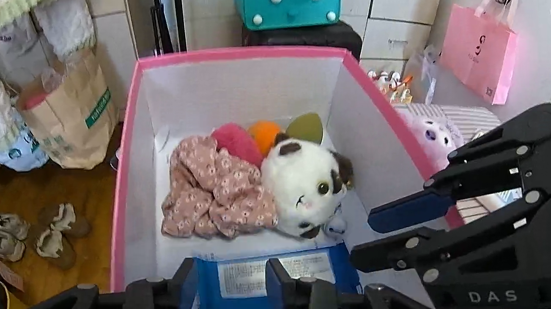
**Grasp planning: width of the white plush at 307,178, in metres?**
0.068m

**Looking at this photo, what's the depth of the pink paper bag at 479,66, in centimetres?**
72.9cm

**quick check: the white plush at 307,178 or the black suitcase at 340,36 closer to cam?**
the white plush

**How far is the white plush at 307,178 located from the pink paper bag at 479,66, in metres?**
0.999m

